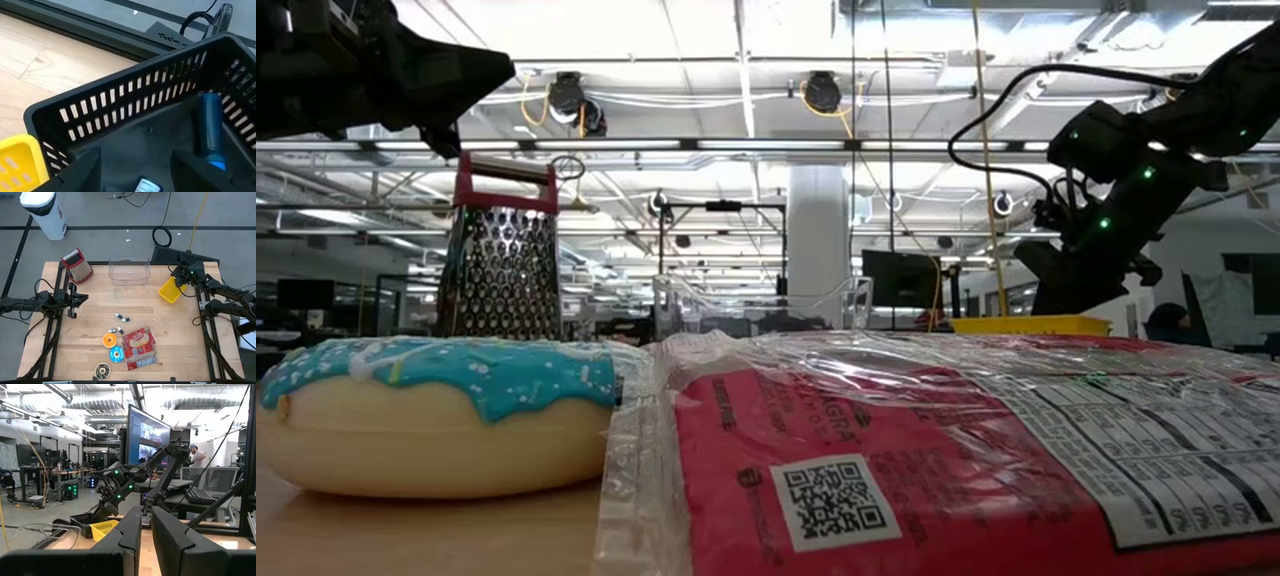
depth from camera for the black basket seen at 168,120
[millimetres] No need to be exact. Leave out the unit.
187
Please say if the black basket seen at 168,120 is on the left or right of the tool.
right
